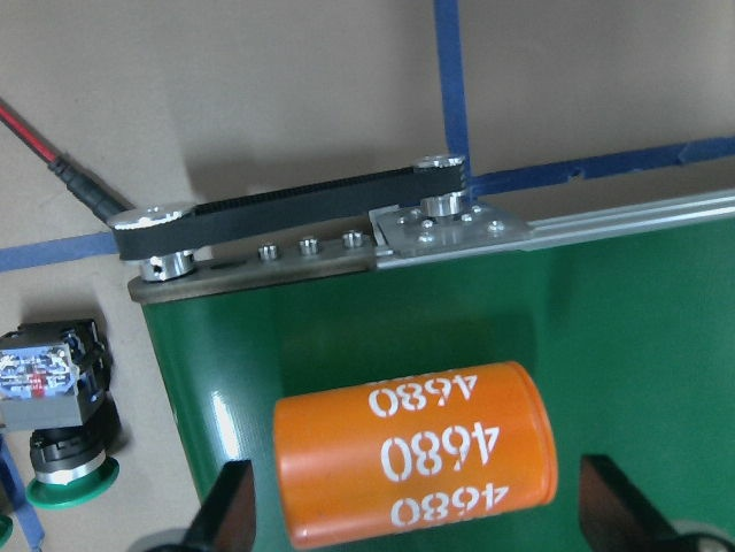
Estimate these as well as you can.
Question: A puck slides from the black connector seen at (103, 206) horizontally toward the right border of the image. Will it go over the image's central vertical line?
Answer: yes

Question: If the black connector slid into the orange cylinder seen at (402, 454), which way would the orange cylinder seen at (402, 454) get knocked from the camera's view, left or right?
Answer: right

